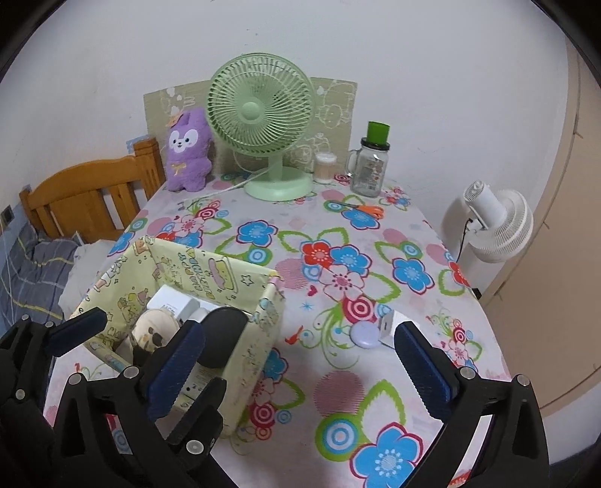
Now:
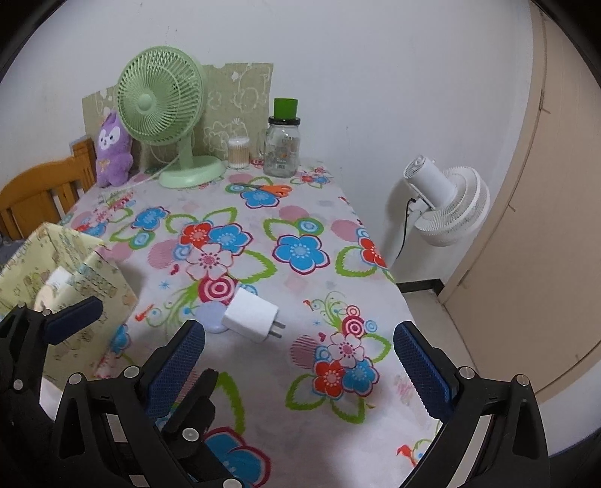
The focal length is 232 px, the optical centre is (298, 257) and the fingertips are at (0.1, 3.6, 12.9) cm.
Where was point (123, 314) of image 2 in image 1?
[274, 338]
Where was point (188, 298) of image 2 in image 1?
[335, 319]
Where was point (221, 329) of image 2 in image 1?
[376, 345]
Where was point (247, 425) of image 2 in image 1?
[407, 417]
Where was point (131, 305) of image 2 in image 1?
[278, 329]
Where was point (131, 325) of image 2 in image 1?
[283, 348]
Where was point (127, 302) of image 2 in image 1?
[278, 326]
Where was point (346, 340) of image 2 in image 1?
[456, 345]
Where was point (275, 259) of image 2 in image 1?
[396, 281]
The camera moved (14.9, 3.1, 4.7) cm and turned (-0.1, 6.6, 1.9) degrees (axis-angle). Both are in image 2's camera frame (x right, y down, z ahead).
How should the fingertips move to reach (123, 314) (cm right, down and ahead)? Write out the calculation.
Same point in image 1: (274, 338)
Lens distortion: too large to triangulate
Estimated depth ~ 20.5 cm
Right of the camera ~ -20.2 cm
Down from the camera ~ 6.6 cm
From the fingertips = (right, down, depth) - fingertips = (-20.2, 6.6, 20.5) - (0.1, 3.6, 12.9) = (-20.3, 3.0, 7.6) cm
If I closed now, would that point be between the fingertips? no
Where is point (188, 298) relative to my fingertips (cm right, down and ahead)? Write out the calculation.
Same point in image 1: (335, 319)
Lens distortion: too large to triangulate
Estimated depth ~ 25.1 cm
Right of the camera ~ -13.1 cm
Down from the camera ~ 5.0 cm
From the fingertips = (right, down, depth) - fingertips = (-13.1, 5.0, 25.1) - (0.1, 3.6, 12.9) = (-13.2, 1.4, 12.2) cm
If I closed now, would that point be between the fingertips? no
